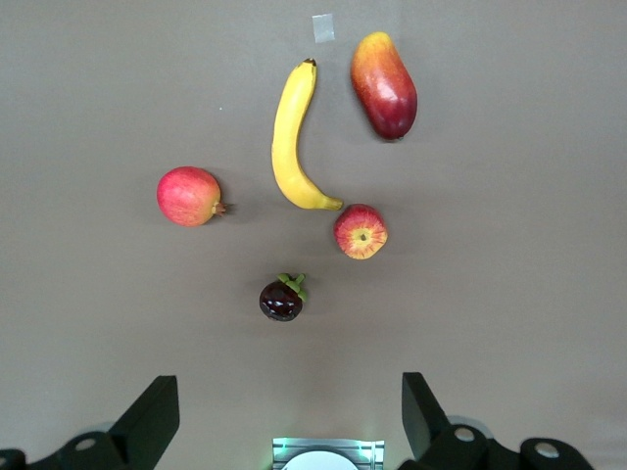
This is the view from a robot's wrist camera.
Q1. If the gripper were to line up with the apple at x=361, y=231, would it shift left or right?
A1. right

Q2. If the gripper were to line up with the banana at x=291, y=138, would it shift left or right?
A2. left

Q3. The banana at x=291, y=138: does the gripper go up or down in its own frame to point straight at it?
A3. up

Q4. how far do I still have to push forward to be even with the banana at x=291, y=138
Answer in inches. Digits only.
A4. 13

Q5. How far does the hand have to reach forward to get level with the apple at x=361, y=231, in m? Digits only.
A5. 0.32

